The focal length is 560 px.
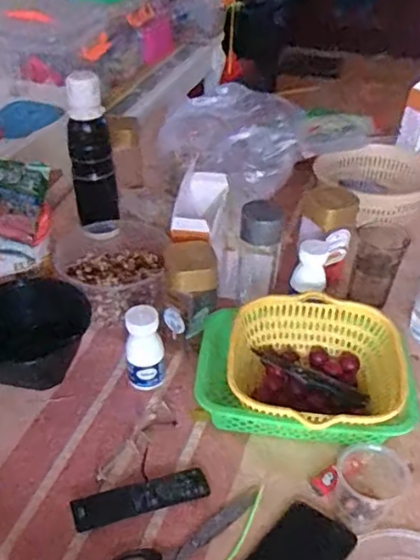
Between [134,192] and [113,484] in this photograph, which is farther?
[134,192]

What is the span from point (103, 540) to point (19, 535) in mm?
88

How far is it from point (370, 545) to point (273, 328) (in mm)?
294

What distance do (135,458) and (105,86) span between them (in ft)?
3.564

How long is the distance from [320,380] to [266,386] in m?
0.065

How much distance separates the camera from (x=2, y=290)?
0.734 m

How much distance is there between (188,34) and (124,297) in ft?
4.100

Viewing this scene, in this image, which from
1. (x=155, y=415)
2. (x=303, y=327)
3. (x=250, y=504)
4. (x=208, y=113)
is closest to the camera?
(x=250, y=504)

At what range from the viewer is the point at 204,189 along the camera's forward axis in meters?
0.820

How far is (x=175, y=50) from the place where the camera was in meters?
1.723

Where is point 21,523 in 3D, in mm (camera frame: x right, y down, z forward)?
(-199, 257, 551)

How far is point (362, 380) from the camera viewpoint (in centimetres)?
72.0

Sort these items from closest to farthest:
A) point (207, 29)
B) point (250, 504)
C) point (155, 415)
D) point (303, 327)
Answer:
point (250, 504) < point (155, 415) < point (303, 327) < point (207, 29)

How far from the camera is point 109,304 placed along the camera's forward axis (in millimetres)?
774

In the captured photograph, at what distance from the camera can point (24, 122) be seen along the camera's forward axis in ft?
3.670

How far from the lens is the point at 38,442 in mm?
634

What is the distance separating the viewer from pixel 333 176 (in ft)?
3.721

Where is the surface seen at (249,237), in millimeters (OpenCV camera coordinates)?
(47, -49, 715)

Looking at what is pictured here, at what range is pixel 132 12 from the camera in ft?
4.745

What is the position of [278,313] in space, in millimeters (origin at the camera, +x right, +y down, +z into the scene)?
(88, 46, 740)

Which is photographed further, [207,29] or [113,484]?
[207,29]

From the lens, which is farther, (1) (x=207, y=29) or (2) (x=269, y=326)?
(1) (x=207, y=29)

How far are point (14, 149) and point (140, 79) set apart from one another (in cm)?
60.5
